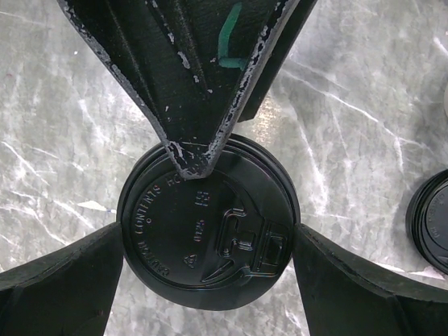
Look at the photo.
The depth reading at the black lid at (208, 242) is 14.6 centimeters.
